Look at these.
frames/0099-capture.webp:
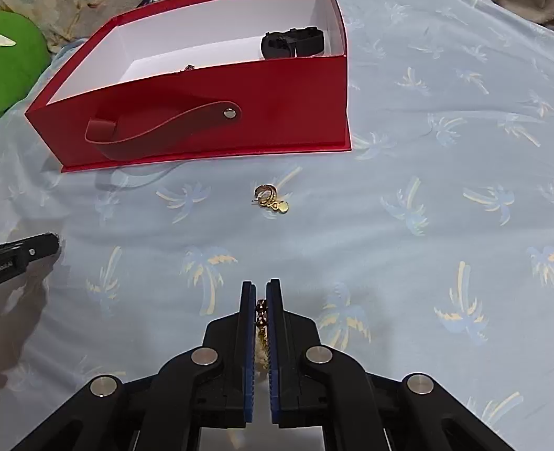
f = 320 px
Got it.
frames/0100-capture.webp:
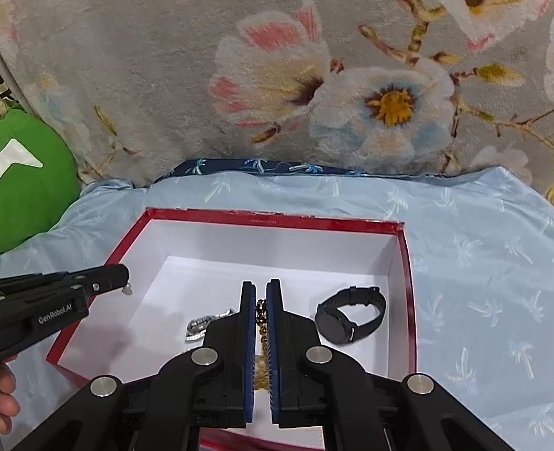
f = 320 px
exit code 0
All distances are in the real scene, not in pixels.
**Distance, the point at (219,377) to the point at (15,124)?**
The Euclidean distance from the point at (219,377) to the point at (15,124) measures 744mm.

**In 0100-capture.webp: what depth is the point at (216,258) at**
The distance between the camera and the point at (216,258) comes out to 441mm.

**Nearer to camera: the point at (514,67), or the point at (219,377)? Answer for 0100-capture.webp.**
From the camera's viewpoint, the closer of the point at (514,67) and the point at (219,377) is the point at (219,377).

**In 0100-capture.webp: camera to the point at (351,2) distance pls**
Measured from the camera, the point at (351,2) is 305mm away.

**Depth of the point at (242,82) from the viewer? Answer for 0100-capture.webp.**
The point at (242,82) has a depth from the camera of 416mm.

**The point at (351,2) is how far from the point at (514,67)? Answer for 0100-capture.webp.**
The Euclidean distance from the point at (514,67) to the point at (351,2) measures 234mm.

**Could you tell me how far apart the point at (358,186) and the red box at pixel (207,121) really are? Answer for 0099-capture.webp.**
Measured in 3D, the distance from the point at (358,186) to the red box at pixel (207,121) is 133mm.

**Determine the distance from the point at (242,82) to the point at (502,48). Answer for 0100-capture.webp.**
The point at (502,48) lies at a distance from the point at (242,82) of about 360mm.

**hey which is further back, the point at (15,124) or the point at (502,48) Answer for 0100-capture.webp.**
Of the point at (15,124) and the point at (502,48), the more remote from the camera is the point at (15,124).

